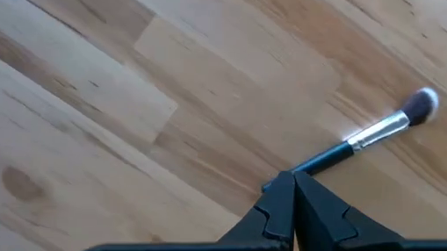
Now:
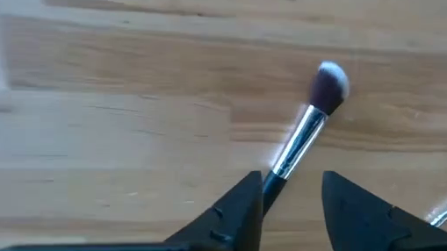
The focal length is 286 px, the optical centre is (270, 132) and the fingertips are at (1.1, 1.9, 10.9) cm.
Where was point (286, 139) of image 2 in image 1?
[366, 127]
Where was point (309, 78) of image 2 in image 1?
[408, 94]
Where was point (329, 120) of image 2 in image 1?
[406, 131]
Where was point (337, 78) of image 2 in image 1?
[431, 101]
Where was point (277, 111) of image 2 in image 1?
[371, 103]
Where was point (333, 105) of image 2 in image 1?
[416, 121]
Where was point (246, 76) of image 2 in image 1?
[366, 65]
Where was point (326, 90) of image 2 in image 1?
[419, 105]
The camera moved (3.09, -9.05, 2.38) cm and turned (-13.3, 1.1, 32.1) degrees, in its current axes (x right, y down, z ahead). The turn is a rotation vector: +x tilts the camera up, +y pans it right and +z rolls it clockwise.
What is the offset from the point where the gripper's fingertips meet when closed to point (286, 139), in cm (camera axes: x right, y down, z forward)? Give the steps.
In image 1: (366, 127)
Lens distortion: small
With the camera's turn undone = (366, 127) rotated by (13.3, -1.1, -32.1) degrees = (328, 11)
Parallax in y = 11 − 139 = -128 px
Pixels from centre = 11 − 132 = -121 px
Depth = (focal length × move down − pixels from centre × move ahead) ÷ parallax = (286 × (-9.05) − (-121) × 2.38) ÷ (-128) = (-2588.3 − (-287.98)) ÷ (-128) = -2300.32 ÷ (-128) = 18.0 cm
Right of the camera = (x − centre x) × depth ÷ focal length = (286 − 270) × 18.0 ÷ 286 = 1.0 cm
Down from the camera = (y − centre y) × depth ÷ focal length = (139 − 132) × 18.0 ÷ 286 = 0.4 cm
From the fingertips = (right, down, depth) − fingertips = (1.0, 0.4, 18.0) − (1.1, 1.9, 10.9) = (-0.1, -1.5, 7.1) cm
Would closing now pinch that exact spot? no
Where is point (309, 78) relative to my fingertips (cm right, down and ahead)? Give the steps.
In image 1: (408, 94)
Lens distortion: small
With the camera's turn undone = (408, 94) rotated by (13.3, -1.1, -32.1) degrees = (350, -47)
Parallax in y = -47 − 78 = -125 px
Pixels from centre = -47 − 132 = -179 px
Depth = (focal length × move down − pixels from centre × move ahead) ÷ parallax = (286 × (-9.05) − (-179) × 2.38) ÷ (-125) = (-2588.3 − (-426.02)) ÷ (-125) = -2162.28 ÷ (-125) = 17.3 cm
Right of the camera = (x − centre x) × depth ÷ focal length = (309 − 270) × 17.3 ÷ 286 = 2.4 cm
Down from the camera = (y − centre y) × depth ÷ focal length = (78 − 132) × 17.3 ÷ 286 = -3.3 cm
From the fingertips = (right, down, depth) − fingertips = (2.4, -3.3, 17.3) − (1.1, 1.9, 10.9) = (1.3, -5.2, 6.4) cm
Would closing now pinch that exact spot? no
